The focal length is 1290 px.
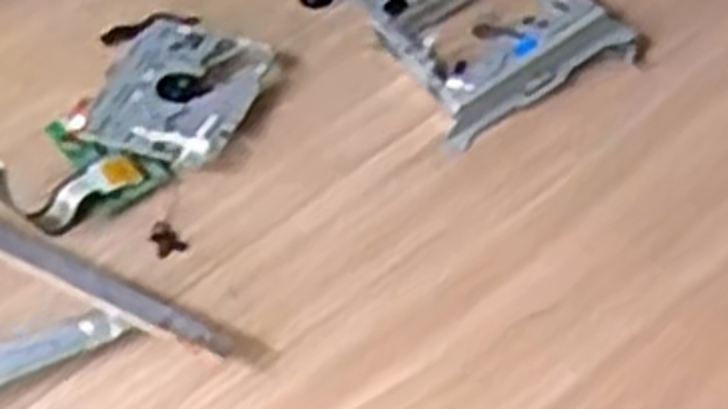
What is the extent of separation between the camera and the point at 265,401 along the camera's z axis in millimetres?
847

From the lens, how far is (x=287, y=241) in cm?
96.2

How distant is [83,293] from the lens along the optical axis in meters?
0.899

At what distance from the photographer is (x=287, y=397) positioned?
847mm

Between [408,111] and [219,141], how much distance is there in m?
0.147

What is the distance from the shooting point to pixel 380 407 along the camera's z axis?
33.18 inches

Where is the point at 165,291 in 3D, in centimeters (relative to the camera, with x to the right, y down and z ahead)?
(-14.1, 6.3, 93.2)

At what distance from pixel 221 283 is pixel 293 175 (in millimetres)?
112

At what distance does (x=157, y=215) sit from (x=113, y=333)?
0.117 metres

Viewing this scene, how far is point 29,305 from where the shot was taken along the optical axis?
906 millimetres

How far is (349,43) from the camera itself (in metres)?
1.061

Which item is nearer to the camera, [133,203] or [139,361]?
[139,361]

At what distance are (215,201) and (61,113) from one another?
0.470 ft

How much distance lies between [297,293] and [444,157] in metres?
0.156

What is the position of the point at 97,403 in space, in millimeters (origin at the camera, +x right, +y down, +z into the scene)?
(-179, 135, 880)

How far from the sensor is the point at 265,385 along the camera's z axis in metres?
0.856

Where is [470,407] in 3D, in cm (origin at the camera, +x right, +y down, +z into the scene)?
(6.9, 13.3, 83.7)

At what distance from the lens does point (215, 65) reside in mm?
1031

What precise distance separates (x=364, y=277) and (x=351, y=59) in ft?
0.700
